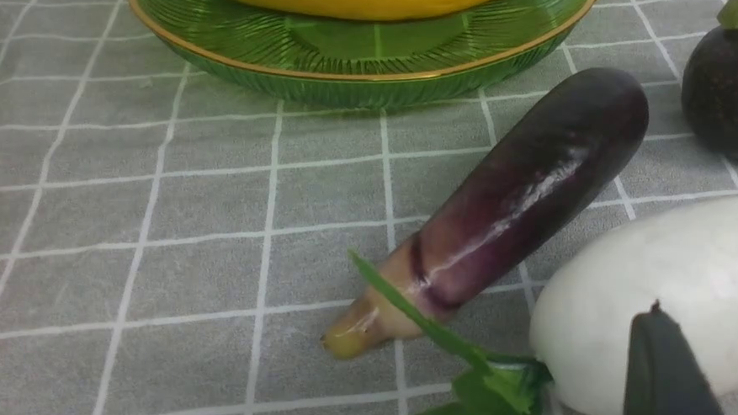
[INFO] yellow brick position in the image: not in the image
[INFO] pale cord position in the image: pale cord not found
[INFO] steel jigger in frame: NO
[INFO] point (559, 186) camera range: 27.2 centimeters
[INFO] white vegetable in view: YES
